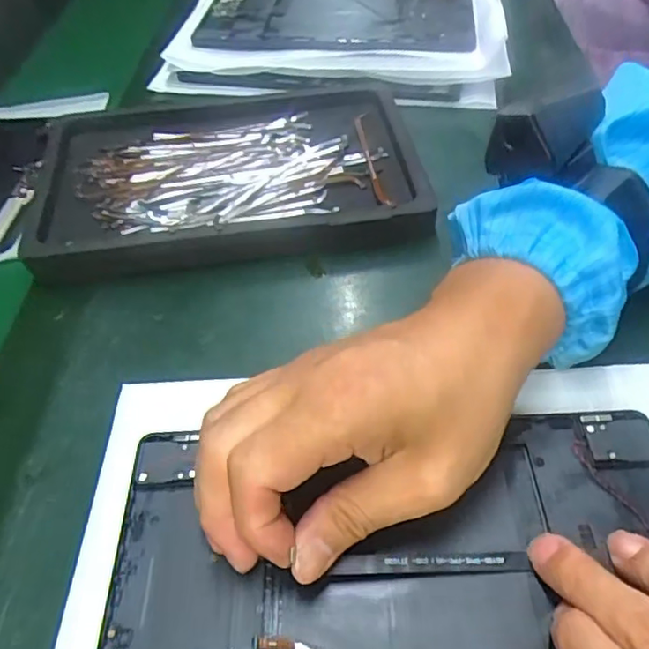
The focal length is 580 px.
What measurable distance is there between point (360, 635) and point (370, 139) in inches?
12.25

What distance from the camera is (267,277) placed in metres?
0.341

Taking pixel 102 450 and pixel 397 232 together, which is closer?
pixel 102 450

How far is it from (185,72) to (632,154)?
343 millimetres

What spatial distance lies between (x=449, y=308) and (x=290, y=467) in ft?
0.348

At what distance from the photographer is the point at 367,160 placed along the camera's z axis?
1.268 feet

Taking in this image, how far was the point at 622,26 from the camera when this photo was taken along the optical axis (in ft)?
2.636

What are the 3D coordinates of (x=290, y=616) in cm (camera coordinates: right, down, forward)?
(-1.3, 11.3, 22.4)

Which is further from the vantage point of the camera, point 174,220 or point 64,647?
point 174,220

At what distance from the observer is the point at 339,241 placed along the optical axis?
342 millimetres

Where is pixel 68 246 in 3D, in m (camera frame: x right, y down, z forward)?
(-0.146, -0.045, 0.329)

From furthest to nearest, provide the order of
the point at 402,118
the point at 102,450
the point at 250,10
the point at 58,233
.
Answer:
the point at 250,10 → the point at 402,118 → the point at 58,233 → the point at 102,450

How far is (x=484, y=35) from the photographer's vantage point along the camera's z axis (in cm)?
47.7

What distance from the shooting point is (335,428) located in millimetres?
198

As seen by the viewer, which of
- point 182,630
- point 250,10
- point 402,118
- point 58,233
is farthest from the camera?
point 250,10

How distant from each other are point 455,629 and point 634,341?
171mm

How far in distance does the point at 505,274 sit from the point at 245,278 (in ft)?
0.505

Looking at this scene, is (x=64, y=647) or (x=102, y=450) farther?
(x=102, y=450)

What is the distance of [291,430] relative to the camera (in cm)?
19.9

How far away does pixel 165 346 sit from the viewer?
315 mm

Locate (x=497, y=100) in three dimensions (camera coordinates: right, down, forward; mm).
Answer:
(135, -174, 450)

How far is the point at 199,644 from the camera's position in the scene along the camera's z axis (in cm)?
21.9

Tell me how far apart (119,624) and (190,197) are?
0.239 meters
